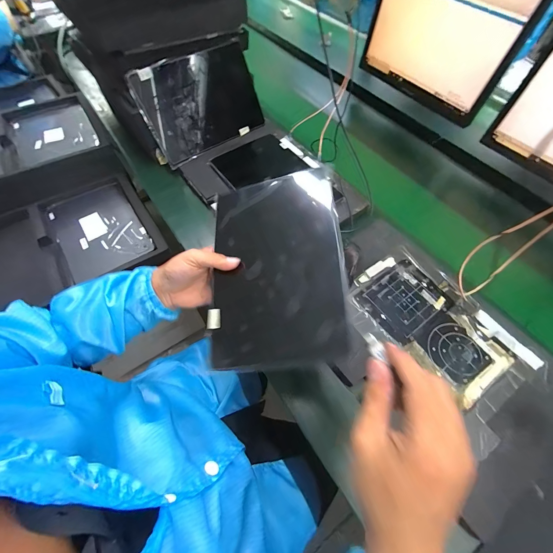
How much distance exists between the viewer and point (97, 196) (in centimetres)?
67.2

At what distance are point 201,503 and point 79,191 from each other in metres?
0.704

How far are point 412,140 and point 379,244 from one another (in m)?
0.460

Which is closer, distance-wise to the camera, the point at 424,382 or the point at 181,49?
the point at 424,382

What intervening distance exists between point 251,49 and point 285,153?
61.4 centimetres

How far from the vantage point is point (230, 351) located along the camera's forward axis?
309mm

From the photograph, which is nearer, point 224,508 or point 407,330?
point 224,508

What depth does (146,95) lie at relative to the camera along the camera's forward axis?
0.923m

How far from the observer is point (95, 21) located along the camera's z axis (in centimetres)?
50.4

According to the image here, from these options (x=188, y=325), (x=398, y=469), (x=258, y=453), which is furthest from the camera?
(x=188, y=325)

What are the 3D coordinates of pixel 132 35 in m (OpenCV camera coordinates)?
(-0.288, -0.483, 0.540)

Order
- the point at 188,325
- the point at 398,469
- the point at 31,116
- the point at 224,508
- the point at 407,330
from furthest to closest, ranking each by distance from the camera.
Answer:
the point at 188,325
the point at 31,116
the point at 407,330
the point at 224,508
the point at 398,469

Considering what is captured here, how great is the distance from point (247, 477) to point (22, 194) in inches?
29.60

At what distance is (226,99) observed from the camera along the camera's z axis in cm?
109.6

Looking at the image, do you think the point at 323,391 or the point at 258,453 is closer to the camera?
the point at 323,391

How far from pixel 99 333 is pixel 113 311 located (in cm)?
4.1

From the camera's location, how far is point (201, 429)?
423 millimetres

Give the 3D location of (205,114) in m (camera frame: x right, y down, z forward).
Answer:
(-0.307, -0.699, 1.161)

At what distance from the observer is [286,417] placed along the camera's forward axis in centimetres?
69.4

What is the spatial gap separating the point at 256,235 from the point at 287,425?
1.750 ft

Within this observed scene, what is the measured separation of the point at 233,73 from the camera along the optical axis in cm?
98.9

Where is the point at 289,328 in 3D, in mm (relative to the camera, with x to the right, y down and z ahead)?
(15, 57, 295)

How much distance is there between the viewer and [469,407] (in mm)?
360
